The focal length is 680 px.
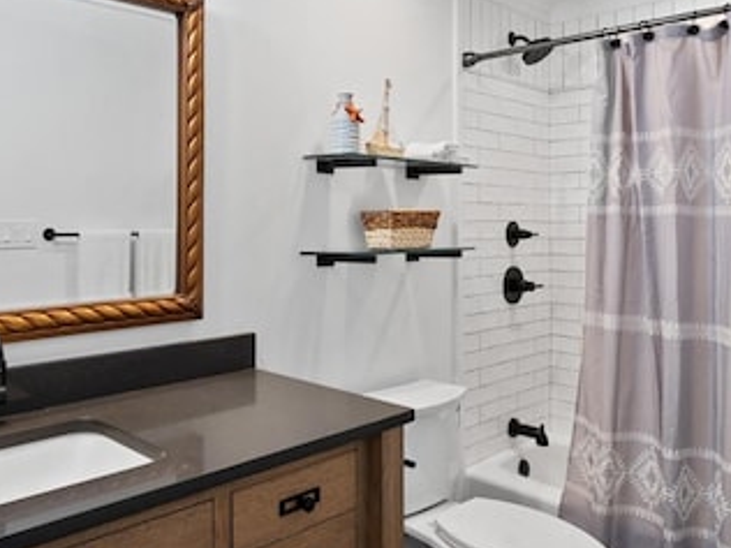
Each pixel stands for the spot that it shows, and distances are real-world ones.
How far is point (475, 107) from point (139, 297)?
1.70m

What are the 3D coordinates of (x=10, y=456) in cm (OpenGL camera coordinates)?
(-74, -38, -134)

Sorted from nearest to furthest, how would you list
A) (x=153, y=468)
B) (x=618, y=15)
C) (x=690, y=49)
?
(x=153, y=468) < (x=690, y=49) < (x=618, y=15)

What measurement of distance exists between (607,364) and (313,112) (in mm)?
1416

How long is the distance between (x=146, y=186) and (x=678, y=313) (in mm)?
1850

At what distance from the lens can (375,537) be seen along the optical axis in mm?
1587

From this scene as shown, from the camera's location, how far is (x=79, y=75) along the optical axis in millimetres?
1545

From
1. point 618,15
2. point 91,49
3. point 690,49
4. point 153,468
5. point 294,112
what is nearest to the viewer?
point 153,468

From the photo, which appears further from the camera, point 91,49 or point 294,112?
point 294,112

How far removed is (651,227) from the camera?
8.41 ft

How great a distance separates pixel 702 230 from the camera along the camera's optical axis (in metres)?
2.49

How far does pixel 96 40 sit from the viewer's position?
156 cm

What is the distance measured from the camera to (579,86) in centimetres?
318

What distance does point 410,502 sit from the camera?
2.33m

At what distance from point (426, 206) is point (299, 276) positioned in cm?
70

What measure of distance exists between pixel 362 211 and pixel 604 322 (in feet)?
3.31

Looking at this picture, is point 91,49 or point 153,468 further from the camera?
point 91,49

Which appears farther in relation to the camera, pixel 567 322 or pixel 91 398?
pixel 567 322

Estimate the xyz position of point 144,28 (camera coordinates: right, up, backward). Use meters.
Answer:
(-0.58, 0.64, -1.65)

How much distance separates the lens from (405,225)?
7.20ft

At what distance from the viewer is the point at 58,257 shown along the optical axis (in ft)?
5.03

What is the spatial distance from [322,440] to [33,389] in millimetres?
663

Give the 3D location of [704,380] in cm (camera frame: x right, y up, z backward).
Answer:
(112, -35, -252)
